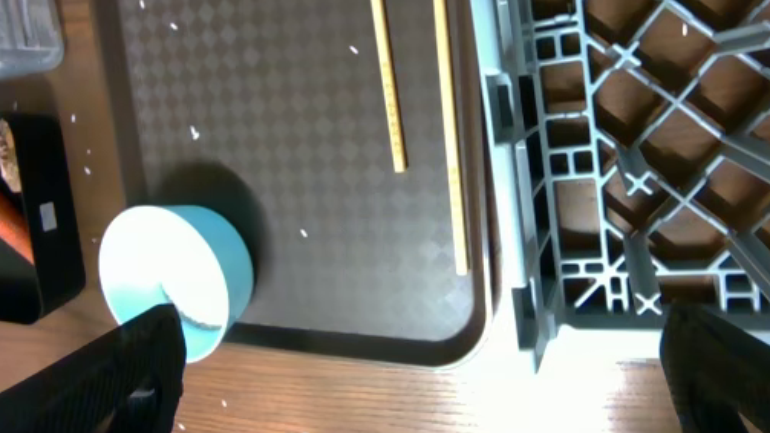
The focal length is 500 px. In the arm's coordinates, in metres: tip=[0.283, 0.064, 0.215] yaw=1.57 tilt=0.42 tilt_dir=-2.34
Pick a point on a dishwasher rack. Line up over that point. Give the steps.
Dishwasher rack: pixel (512, 104)
Where the gripper would land: (519, 200)
Offset right in the image ≈ -0.007 m
Offset up in the image ≈ 0.042 m
Image right, in the arm's axes = (cos(yaw), sin(yaw)) = (cos(1.57), sin(1.57)) = (0.001, 1.000)
Image up, in the arm's axes = (-sin(yaw), cos(yaw)) = (-1.000, 0.001)
Move = offset right × image right + offset up × image up = -0.007 × (0.001, 1.000) + 0.042 × (-1.000, 0.001) = (-0.042, -0.007) m
Target = tip + move = (0.283, 0.064) + (-0.042, -0.007) = (0.241, 0.057) m
Distance to move = √((-0.042)² + (-0.007)²) = 0.043 m
Lined up before moving (within 0.02 m)? 0.043 ≥ 0.02, so no
